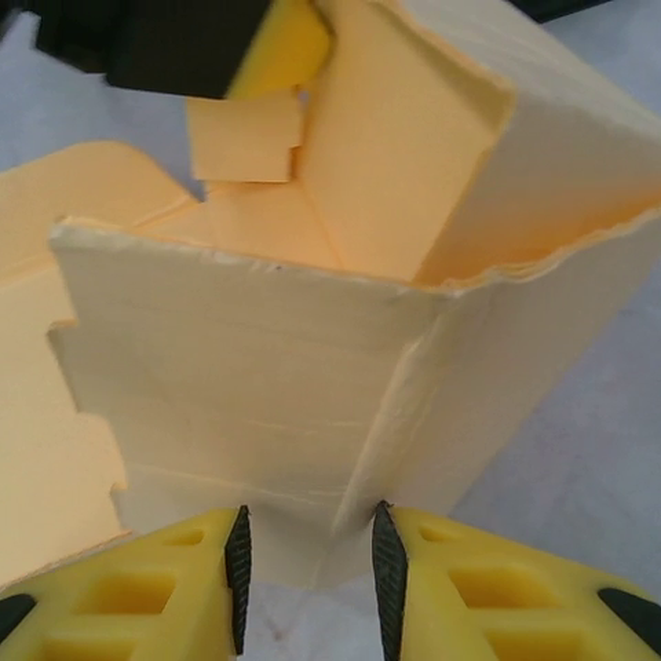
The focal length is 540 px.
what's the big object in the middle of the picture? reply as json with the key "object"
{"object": "open cardboard box"}
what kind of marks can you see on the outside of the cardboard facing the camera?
it has faint crease lines and a worn, whitish fold running down it.
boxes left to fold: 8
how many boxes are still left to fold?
there are 8 boxes left to fold.
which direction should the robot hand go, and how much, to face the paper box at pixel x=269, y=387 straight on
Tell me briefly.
Translate 0.006 m left and 0.031 m up.
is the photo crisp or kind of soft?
it's kind of soft and a bit blurry, with not much fine detail.
